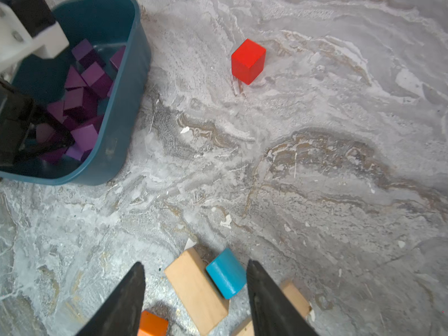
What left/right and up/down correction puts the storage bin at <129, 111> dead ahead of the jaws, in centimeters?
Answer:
Left 9.0 centimeters, up 3.8 centimeters
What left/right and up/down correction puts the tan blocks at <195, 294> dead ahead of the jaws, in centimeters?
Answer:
Left 0.3 centimeters, down 8.3 centimeters
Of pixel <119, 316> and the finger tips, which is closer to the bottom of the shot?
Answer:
Pixel <119, 316>
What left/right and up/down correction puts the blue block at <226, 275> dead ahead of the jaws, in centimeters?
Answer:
Right 2.5 centimeters, down 6.8 centimeters
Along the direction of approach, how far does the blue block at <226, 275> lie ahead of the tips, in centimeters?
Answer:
About 4.7 centimeters
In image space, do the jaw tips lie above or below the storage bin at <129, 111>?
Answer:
Below
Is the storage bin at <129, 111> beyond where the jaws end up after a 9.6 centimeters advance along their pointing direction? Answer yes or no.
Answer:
Yes
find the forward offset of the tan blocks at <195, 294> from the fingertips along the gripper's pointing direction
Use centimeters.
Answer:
About 4.0 centimeters
